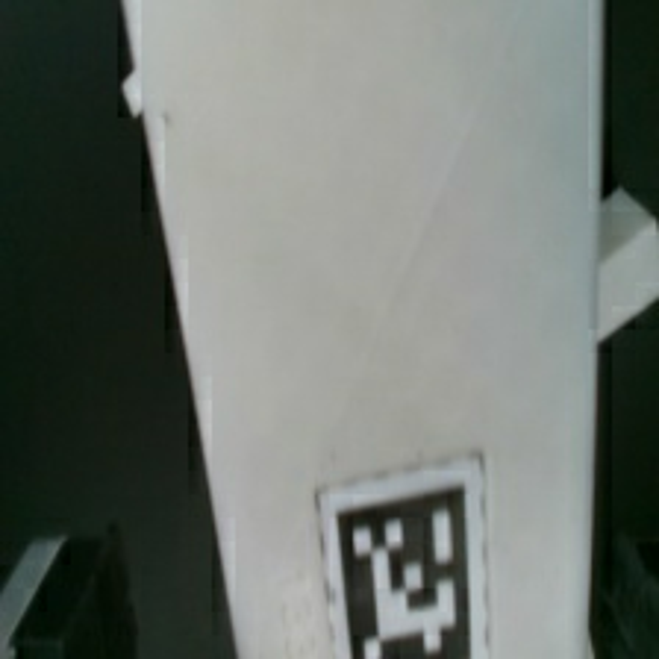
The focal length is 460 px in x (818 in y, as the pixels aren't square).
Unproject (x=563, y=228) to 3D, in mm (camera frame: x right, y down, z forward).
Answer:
(31, -7, 63)

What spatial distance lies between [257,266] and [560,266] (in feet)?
0.138

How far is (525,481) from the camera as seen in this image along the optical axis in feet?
0.234

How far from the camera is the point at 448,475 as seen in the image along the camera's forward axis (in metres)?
0.072

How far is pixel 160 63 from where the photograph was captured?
60mm

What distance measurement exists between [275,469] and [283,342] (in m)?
0.012

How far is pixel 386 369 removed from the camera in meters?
0.068

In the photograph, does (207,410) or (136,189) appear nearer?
(207,410)

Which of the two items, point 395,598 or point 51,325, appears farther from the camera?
point 51,325

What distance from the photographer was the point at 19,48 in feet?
0.716

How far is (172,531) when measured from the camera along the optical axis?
0.282 meters

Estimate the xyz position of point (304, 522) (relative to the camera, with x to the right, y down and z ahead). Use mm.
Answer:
(-5, 18, 74)

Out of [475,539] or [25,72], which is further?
[25,72]

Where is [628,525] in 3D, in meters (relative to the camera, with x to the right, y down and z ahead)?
(0.172, 0.066, 0.272)

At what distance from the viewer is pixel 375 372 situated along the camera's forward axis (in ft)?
0.224

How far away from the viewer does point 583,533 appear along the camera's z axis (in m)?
0.073

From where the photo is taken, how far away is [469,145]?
0.061 m

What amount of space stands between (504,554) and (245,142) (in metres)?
0.053

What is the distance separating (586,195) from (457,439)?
0.085ft

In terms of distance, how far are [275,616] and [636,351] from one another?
241 millimetres

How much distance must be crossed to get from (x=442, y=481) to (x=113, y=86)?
0.681 ft
